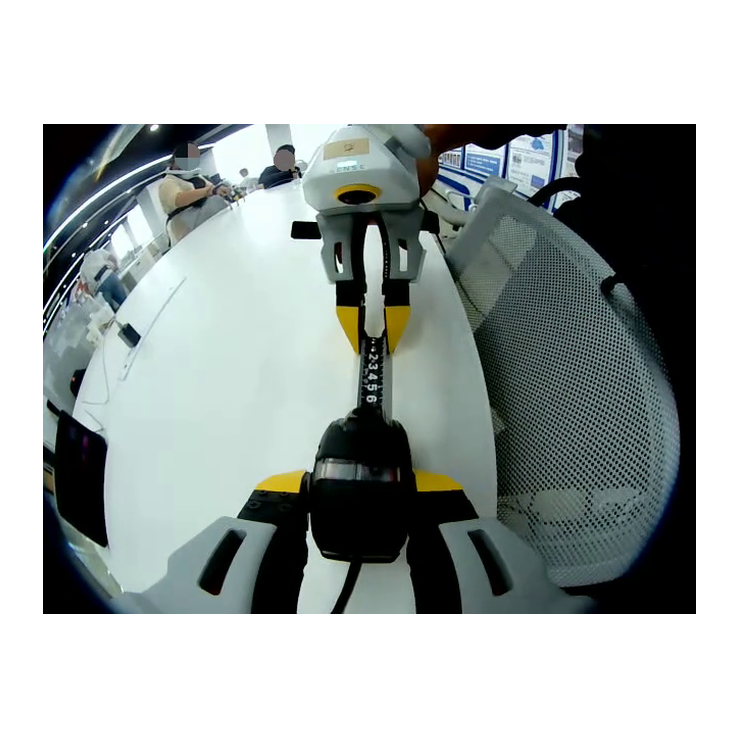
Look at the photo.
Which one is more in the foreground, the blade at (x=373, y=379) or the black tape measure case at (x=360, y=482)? black tape measure case
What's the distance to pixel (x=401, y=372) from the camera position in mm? 199
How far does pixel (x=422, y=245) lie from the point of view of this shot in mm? 329
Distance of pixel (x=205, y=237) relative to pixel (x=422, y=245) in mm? 820
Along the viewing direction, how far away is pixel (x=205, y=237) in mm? 546
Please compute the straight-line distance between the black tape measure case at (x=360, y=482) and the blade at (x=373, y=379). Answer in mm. 118
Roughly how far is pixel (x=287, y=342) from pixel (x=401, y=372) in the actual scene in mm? 126
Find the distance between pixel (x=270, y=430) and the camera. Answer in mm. 175
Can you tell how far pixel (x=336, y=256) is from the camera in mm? 170
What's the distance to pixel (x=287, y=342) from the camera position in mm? 224
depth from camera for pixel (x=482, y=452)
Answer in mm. 157
